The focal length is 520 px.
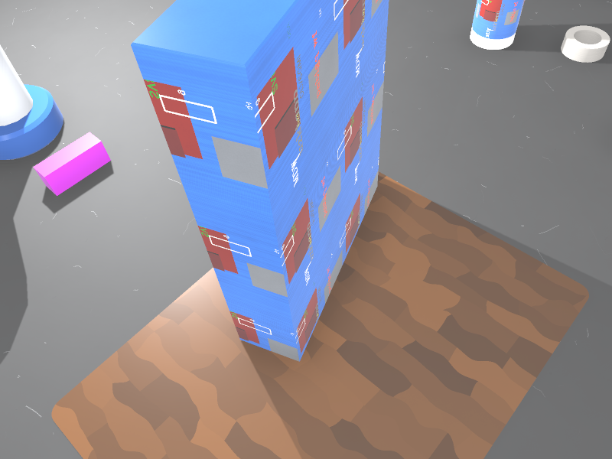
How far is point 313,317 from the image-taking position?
0.425 m

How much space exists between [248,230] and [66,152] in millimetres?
352

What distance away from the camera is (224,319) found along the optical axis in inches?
17.76

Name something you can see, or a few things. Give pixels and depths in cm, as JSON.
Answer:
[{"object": "block", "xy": [73, 164], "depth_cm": 55.2}, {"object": "box", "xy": [271, 144], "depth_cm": 24.8}]

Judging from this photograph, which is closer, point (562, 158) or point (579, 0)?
point (562, 158)

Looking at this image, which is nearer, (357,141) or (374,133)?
(357,141)

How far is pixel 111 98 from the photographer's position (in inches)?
25.88

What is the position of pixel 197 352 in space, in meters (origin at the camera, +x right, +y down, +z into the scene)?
(-0.091, 0.103, 0.434)

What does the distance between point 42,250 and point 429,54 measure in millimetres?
512

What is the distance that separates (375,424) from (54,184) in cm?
40.5

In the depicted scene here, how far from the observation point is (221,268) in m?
0.348

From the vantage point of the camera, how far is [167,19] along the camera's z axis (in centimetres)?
22.8

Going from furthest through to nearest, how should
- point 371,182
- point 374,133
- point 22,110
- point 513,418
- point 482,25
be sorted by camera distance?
point 482,25, point 22,110, point 371,182, point 374,133, point 513,418

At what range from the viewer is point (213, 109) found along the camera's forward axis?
229mm

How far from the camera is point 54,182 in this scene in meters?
0.547

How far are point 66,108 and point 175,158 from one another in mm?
461

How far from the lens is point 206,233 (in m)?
0.319

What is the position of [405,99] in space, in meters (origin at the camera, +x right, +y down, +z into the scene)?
(0.119, -0.155, 0.618)
